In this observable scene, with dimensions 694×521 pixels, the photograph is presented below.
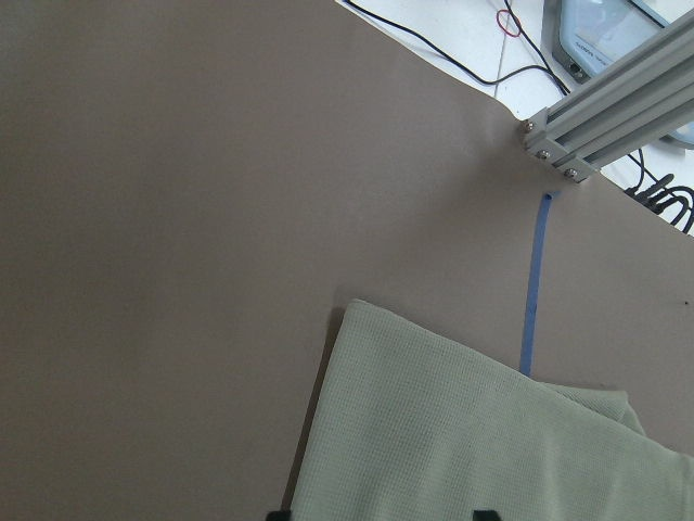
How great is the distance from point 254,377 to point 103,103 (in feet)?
0.56

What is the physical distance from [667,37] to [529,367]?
235mm

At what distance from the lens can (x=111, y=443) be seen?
22.9cm

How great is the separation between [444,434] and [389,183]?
0.17 meters

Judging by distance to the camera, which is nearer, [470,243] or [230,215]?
[230,215]

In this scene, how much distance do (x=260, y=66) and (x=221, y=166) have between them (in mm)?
81

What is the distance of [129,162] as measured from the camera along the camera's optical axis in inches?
10.67

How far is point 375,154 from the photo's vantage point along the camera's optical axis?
0.35 m

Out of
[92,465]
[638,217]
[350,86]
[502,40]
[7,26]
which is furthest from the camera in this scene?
[502,40]

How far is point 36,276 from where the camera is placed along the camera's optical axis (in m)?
0.23

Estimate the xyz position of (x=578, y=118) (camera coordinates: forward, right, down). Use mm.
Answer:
(379, 174, -109)

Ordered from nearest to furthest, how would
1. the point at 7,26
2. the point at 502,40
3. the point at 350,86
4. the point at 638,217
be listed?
the point at 7,26 → the point at 350,86 → the point at 638,217 → the point at 502,40

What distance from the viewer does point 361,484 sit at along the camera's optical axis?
0.904 feet

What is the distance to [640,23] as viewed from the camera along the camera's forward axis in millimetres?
771

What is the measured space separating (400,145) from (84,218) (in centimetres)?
21.2

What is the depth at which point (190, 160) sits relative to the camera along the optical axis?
287 millimetres

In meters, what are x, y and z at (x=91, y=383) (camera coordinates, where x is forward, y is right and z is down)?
(0.233, -0.118, 0.056)

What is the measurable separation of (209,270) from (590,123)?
0.30m

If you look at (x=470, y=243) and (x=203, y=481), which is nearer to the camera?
(x=203, y=481)

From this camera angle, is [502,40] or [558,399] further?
[502,40]

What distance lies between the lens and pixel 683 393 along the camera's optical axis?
42.8cm

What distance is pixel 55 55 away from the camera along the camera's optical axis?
0.884 ft

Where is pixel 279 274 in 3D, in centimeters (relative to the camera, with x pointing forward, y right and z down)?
(29.2, -3.9, 0.6)
